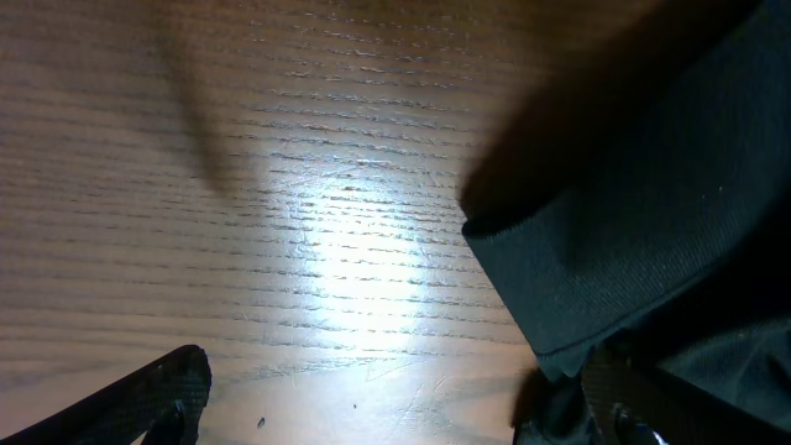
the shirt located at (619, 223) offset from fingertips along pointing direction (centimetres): 3
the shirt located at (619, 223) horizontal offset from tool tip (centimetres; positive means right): 6
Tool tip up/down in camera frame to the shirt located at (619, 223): up
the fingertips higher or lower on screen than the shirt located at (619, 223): lower
